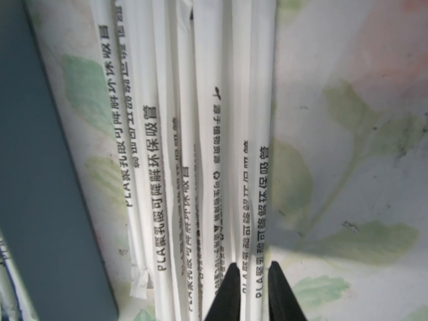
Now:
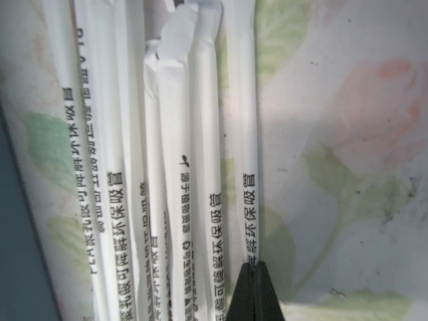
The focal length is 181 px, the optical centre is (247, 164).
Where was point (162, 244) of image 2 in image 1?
[193, 175]
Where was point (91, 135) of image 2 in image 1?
[126, 73]
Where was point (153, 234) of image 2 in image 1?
[185, 165]
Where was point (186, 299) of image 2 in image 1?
[215, 226]
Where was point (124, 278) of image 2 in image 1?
[158, 207]
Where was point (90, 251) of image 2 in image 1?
[126, 186]
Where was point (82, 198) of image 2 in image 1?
[119, 135]
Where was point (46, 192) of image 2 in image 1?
[84, 134]
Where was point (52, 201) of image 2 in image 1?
[89, 142]
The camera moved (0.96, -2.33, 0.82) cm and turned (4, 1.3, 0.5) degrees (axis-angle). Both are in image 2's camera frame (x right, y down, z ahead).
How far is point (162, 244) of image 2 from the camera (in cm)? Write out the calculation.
Match in image 1: (193, 175)
Lens distortion: small, but non-square pixels can throw off triangulation
Estimated depth ≈ 8.9 cm
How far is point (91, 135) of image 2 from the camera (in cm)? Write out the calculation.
Match in image 1: (126, 73)
Lens distortion: small, but non-square pixels can throw off triangulation
Estimated depth ≈ 8.6 cm
